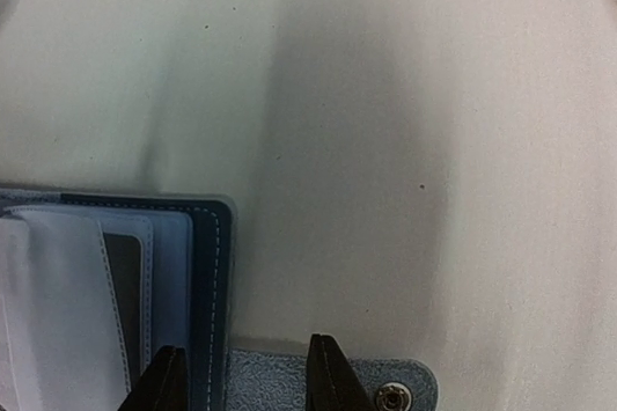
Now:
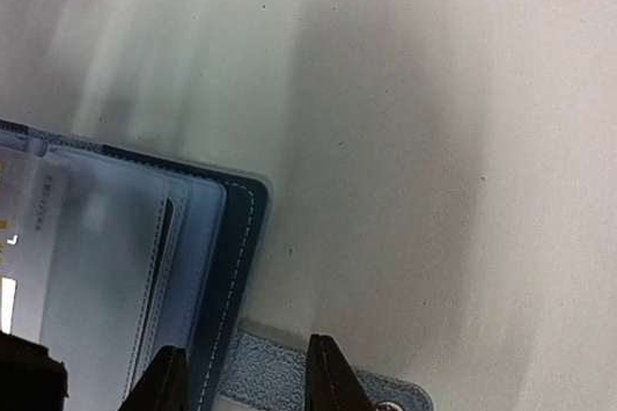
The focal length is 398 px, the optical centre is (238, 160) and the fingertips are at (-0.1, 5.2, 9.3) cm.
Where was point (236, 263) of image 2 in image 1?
[213, 284]
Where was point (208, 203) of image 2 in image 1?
[176, 233]
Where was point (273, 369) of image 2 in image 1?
[269, 379]
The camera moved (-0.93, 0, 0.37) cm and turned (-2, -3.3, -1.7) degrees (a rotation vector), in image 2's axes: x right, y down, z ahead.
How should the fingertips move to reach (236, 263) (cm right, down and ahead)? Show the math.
In image 1: (213, 284)
Lens distortion: small
Corrected for the turn = (213, 284) rotated by (2, 3.3, 1.7) degrees = (233, 268)
Parallax in y = 268 - 263 = 5 px, too small to triangulate
Depth by eye ≈ 10.7 cm
Right of the camera = (x - centre x) · depth / focal length = (236 - 238) · 10.7 / 398 = -0.1 cm
Down from the camera = (y - centre y) · depth / focal length = (263 - 160) · 10.7 / 398 = 2.8 cm
Offset = (right, down, depth) - fingertips = (-0.1, 2.8, 10.7) - (-0.1, 5.2, 9.3) = (0.0, -2.4, 1.4) cm
Between the fingers? no
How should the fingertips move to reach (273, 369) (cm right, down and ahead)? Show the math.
In image 1: (269, 379)
Lens distortion: too large to triangulate
Depth by eye ≈ 10.1 cm
Right of the camera ≈ 1.0 cm
Down from the camera ≈ 5.9 cm
Offset = (right, down, depth) - fingertips = (1.0, 5.9, 10.1) - (-0.1, 5.2, 9.3) = (1.1, 0.7, 0.8) cm
Between the fingers? yes
